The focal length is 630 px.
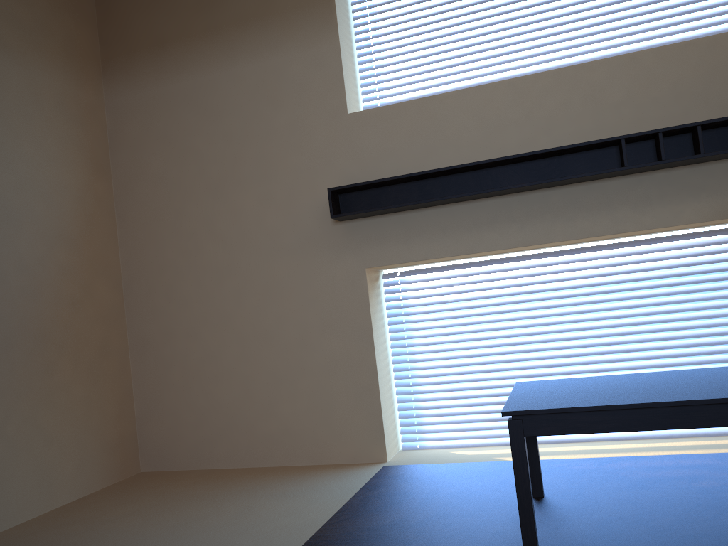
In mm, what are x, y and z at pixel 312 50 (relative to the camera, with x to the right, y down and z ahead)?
(-383, -1782, 4689)

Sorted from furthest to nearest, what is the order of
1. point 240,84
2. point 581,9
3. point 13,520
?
point 240,84, point 581,9, point 13,520

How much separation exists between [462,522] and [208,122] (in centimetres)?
352

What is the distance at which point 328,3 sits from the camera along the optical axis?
465 cm

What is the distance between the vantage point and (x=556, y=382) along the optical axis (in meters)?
3.29

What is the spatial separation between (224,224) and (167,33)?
5.37 feet

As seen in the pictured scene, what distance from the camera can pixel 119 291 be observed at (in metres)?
5.14

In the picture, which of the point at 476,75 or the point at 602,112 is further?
the point at 476,75

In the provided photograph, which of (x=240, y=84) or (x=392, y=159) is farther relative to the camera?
(x=240, y=84)

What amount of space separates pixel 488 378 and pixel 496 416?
0.28 m

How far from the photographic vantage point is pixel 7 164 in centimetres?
422

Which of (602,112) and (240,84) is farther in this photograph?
(240,84)

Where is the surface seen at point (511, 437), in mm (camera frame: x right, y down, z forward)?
(615, 616, 2625)

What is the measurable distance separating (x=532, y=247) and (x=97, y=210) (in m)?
3.36

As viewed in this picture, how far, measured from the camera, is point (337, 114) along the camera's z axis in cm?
463

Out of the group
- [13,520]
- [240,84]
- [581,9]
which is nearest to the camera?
[13,520]

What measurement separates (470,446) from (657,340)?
1506mm

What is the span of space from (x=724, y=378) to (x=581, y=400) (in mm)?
705

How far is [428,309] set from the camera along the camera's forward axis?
15.7 feet

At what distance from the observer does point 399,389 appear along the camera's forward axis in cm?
486

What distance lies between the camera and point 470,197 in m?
4.24

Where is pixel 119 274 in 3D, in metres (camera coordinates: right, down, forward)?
(-2.00, -0.13, 5.17)

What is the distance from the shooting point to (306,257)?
4.70 m
